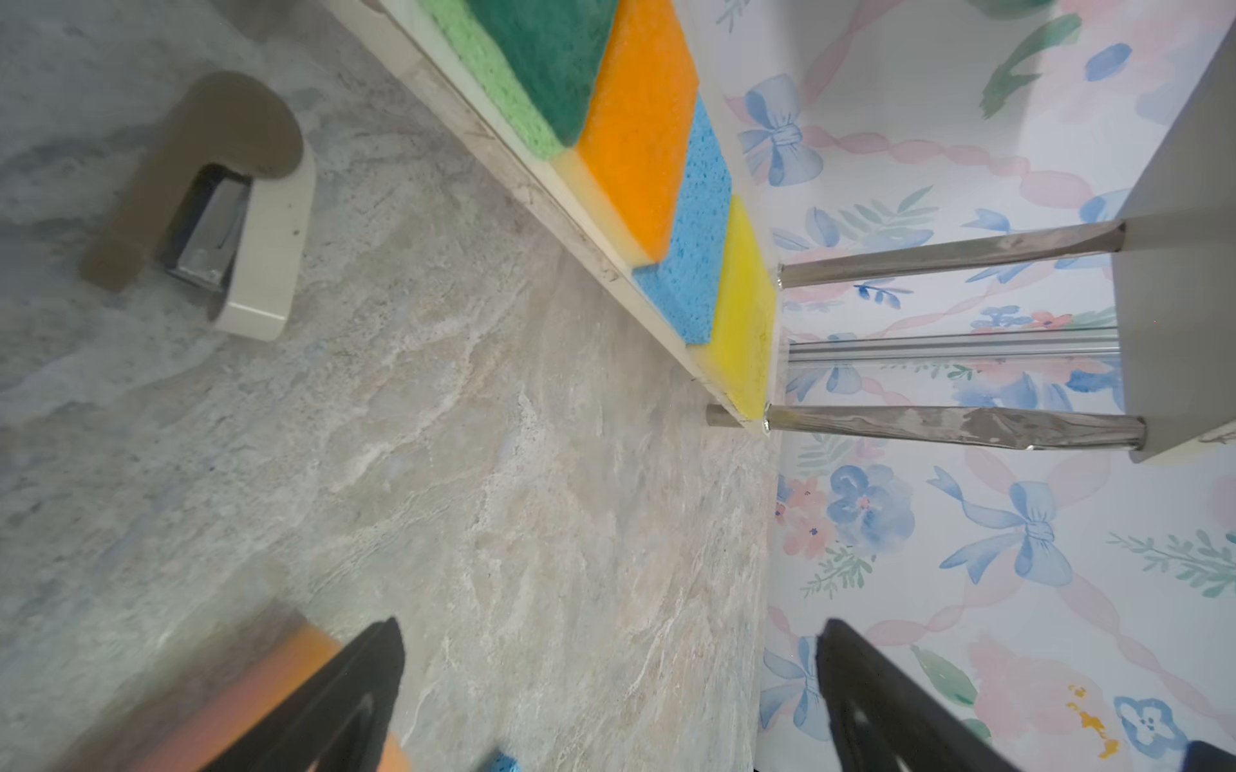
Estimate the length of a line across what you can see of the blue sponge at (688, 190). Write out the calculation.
Actual size ≈ 12.8 cm
Edge pixels: (669, 322), (702, 102)
Apparent size = √((702 − 669)² + (322 − 102)²) = 222 px
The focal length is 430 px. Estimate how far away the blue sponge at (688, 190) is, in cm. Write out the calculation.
Depth = focal length × actual size / apparent size = 430 × 12.8 / 222 = 24.8 cm
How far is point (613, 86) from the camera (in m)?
0.175
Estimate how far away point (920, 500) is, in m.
0.748
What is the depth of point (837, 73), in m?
0.416
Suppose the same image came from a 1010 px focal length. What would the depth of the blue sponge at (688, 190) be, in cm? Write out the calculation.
Depth = focal length × actual size / apparent size = 1010 × 12.8 / 222 = 58.2 cm
